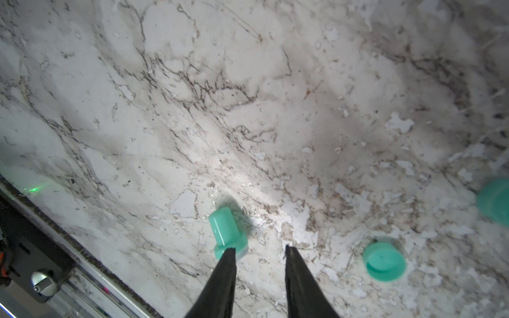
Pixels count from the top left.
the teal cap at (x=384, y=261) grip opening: 2.6 centimetres
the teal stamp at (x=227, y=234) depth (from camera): 13.1 centimetres
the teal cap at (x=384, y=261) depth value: 13.0 centimetres
